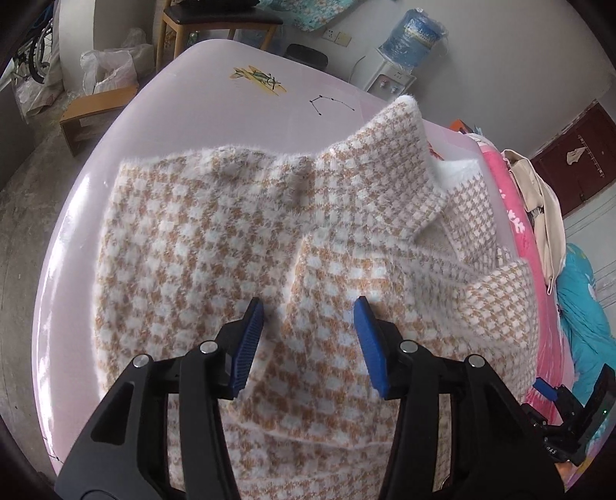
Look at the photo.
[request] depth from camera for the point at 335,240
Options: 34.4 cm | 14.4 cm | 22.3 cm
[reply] 14.4 cm
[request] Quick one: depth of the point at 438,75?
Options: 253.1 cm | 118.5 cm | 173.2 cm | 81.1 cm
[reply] 118.5 cm
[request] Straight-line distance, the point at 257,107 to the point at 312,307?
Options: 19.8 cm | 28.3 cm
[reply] 19.8 cm
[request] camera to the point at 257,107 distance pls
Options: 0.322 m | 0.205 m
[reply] 0.205 m
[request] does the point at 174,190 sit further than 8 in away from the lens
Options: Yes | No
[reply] No
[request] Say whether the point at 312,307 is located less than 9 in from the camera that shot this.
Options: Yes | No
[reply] Yes
